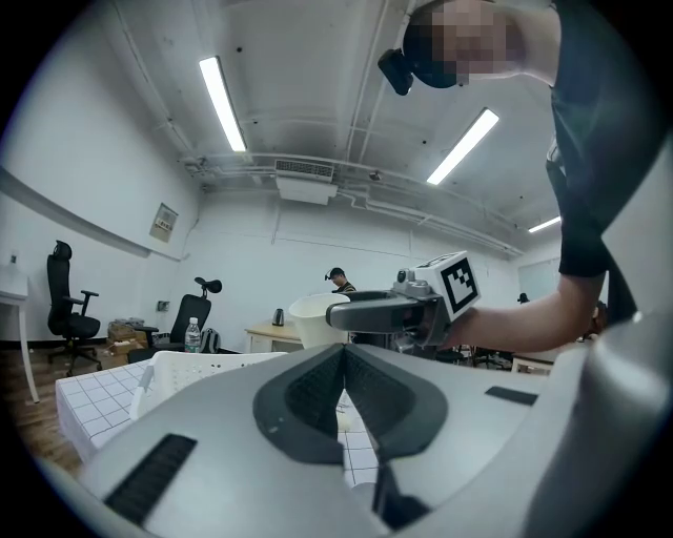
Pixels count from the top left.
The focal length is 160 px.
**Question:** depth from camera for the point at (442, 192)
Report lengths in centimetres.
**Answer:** 278.0 centimetres

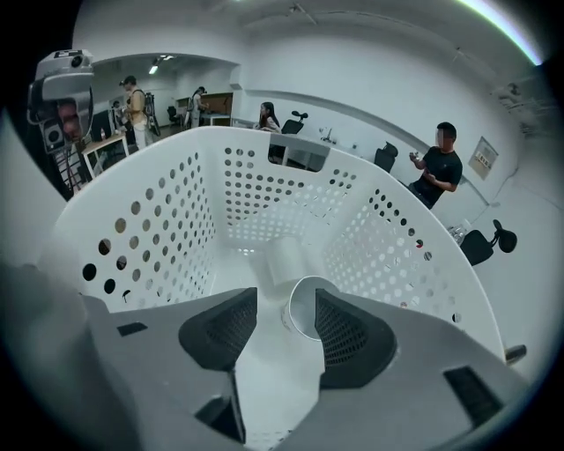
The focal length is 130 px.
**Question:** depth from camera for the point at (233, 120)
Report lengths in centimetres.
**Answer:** 253.7 centimetres

